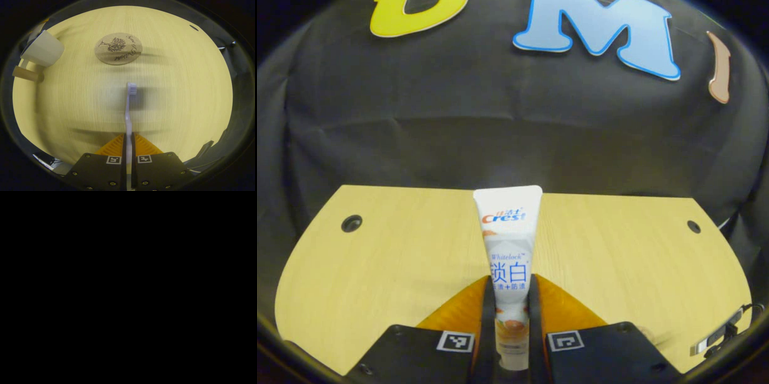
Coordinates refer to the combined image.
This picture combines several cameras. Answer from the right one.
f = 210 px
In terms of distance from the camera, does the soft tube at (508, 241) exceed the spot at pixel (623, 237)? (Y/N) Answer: N.
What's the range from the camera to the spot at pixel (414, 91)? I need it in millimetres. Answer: 392 mm.
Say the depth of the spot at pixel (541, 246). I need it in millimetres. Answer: 378 mm.
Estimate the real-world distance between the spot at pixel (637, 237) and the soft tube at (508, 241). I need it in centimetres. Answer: 43.3 cm.
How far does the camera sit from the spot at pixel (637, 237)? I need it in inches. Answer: 15.9 in.
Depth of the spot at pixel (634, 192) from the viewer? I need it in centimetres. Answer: 57.1 cm.
